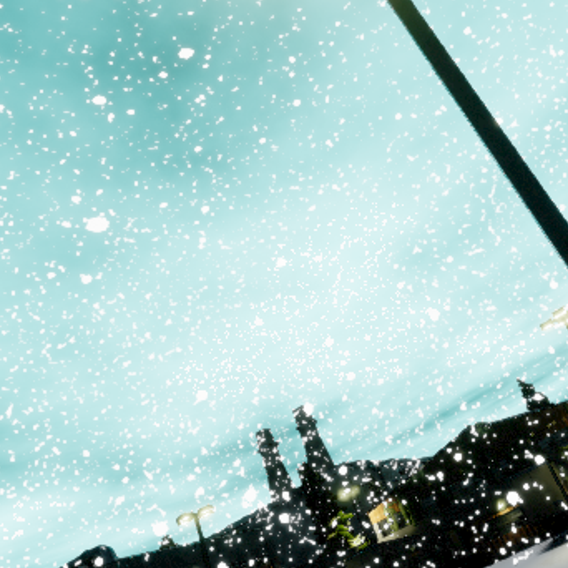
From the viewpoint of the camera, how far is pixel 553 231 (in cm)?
380

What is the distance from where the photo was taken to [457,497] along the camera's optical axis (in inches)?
1733

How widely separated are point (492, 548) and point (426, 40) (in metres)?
46.6

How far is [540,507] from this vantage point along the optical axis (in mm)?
26988

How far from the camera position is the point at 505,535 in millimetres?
40761

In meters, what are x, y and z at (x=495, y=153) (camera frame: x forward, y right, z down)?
(4.26, 1.79, -1.08)

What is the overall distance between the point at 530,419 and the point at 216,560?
2842 centimetres

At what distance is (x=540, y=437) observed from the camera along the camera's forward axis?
41.2 meters

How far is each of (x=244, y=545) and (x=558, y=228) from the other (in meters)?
48.9

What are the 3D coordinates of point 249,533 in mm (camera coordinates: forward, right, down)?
(47661, -2691, 22530)

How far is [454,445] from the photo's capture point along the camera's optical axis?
4529cm

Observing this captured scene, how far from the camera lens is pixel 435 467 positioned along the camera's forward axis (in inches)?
1801

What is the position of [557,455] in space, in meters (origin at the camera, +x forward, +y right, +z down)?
(39.88, 22.62, 14.28)

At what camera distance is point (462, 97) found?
15.0 ft

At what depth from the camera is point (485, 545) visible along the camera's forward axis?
41.5 m
